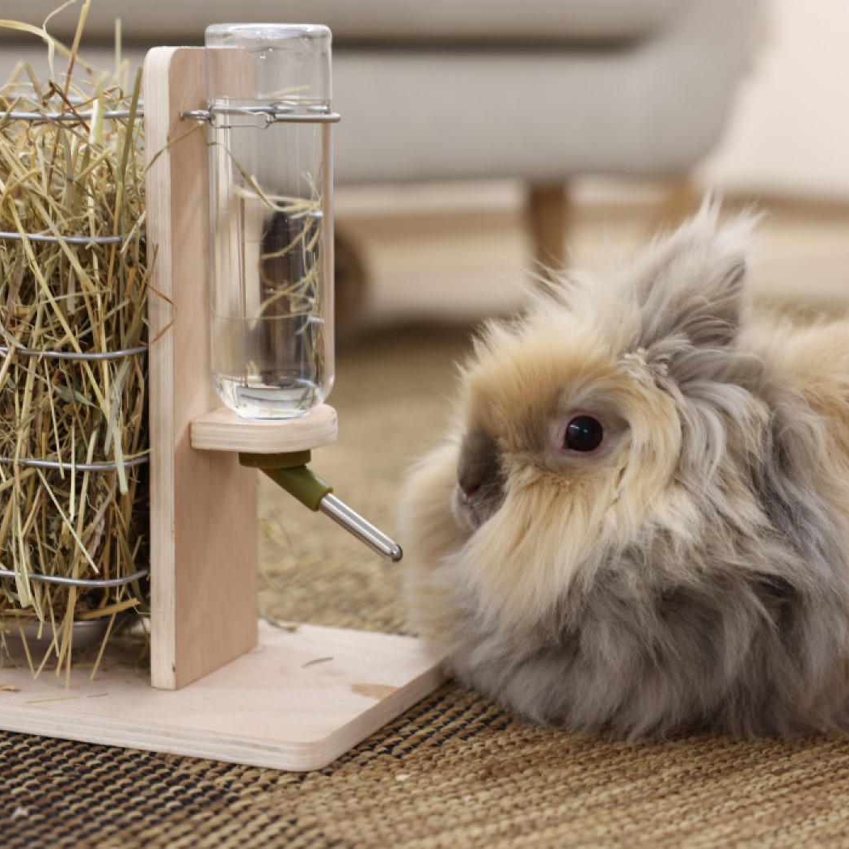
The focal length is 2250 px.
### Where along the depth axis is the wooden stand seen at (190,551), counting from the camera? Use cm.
Roughly 102.0 centimetres.

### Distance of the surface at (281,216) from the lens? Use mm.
Depth: 1000 millimetres.

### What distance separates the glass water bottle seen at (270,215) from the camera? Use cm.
The depth is 100.0 centimetres.

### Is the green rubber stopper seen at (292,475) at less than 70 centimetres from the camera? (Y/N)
N

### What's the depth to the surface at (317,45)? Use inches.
39.4 inches or so.

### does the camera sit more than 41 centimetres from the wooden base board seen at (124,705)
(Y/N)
Y

